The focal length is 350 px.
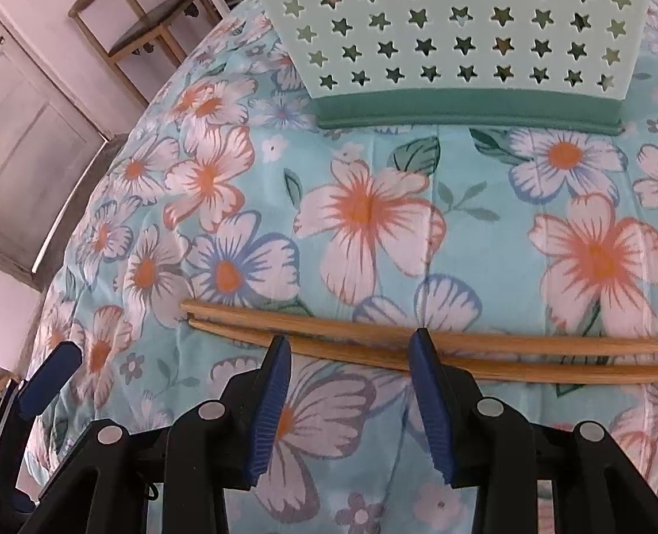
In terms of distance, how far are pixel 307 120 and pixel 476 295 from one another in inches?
5.66

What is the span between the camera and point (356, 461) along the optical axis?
112 mm

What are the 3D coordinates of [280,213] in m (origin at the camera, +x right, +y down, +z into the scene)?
(-0.024, -0.026, 0.170)

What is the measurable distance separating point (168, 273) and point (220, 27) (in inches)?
14.08

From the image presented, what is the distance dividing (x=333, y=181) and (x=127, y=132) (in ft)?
5.583

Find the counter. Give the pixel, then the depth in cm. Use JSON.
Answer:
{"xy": [368, 222], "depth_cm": 15.0}

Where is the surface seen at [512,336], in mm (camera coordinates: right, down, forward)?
(64, 25, 111)

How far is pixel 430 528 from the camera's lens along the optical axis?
0.302ft

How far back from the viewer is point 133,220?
20.7cm

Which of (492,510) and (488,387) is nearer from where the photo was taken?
(492,510)

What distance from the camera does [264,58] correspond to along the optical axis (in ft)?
0.763

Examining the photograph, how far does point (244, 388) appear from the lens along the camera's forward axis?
0.093 m

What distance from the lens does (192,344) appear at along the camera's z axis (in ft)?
0.515

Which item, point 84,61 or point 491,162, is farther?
point 84,61

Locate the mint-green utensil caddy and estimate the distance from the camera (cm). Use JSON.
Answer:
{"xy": [455, 11], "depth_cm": 11.4}

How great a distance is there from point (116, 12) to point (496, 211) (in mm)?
1797

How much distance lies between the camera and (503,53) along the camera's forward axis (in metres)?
0.126

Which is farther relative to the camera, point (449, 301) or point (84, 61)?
point (84, 61)

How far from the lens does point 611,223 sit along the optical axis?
0.375 feet
